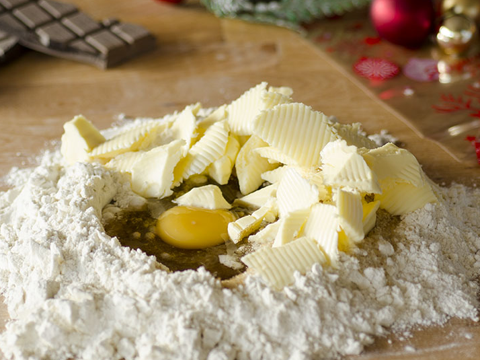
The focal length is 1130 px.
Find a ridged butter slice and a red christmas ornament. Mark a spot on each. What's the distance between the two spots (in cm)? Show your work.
Ridged butter slice: pixel (284, 262), depth ≈ 66.2 cm
Red christmas ornament: pixel (403, 14), depth ≈ 86.8 cm
Gap in the image plane ≈ 19.8 cm
Depth gap = 86.8 - 66.2 = 20.6 cm
Total distance = √(gap in the image plane² + depth gap²) = √(19.8² + 20.6²) = 28.6 cm
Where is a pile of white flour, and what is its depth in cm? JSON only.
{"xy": [195, 307], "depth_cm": 64.8}
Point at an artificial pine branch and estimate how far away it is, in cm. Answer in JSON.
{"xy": [315, 3], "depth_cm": 91.7}
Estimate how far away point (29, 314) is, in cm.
65.6
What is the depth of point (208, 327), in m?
0.646
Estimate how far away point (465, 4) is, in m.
0.886
